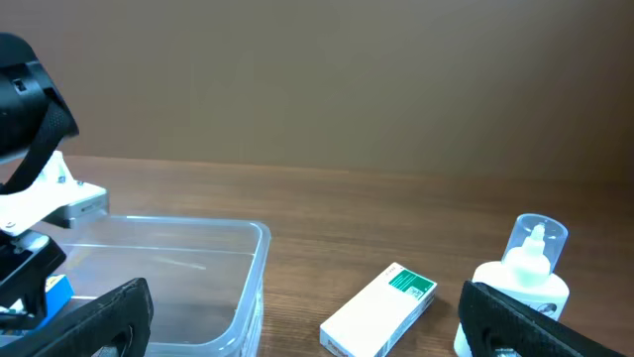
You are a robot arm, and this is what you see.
Measured left/right from the fingertips, the bottle at pixel column 520, row 276 sits 14.4 cm right.
Measured left/right from the fingertips, the box at pixel column 362, row 331 sits 4.0 cm right.
Measured left/right from the fingertips, the container at pixel column 196, row 256 sits 11.2 cm left.
Moving straight along its axis, the tool tip reaches the level of the container at pixel column 196, row 256 after 17.2 cm.
The axial distance from the jaws to the bottle at pixel column 520, row 276 is 10.3 cm.
In the camera picture, the jaws need to travel toward the box at pixel column 362, row 331 by going down.
Along the gripper's pointing direction, the box at pixel column 362, row 331 lies ahead of the fingertips by 12.2 cm.
